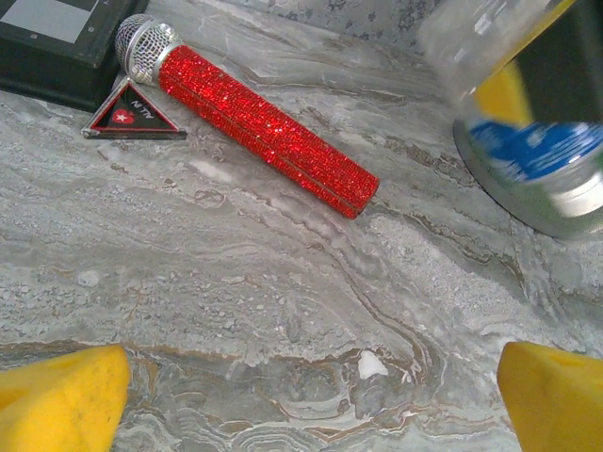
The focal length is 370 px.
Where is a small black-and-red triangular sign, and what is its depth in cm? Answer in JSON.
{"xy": [128, 117], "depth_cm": 26.7}
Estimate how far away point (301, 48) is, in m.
0.427
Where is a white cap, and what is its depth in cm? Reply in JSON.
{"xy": [582, 200], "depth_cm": 23.5}
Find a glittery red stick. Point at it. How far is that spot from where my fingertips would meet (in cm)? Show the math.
Where the fingertips would meet: at (311, 365), depth ≈ 9.3 cm
Glittery red stick: at (222, 101), depth ≈ 27.3 cm
Forward = object depth - fingertip depth = 27.3 - 9.3 = 18.0 cm
Right of the fingertips ≈ -6.3 cm
Down from the fingertips ≈ -12.8 cm
Distance = √(forward² + right² + down²) = √(18.0² + (-6.3)² + (-12.8)²) = 23.0 cm
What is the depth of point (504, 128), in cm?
23.3
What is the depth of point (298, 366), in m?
0.223
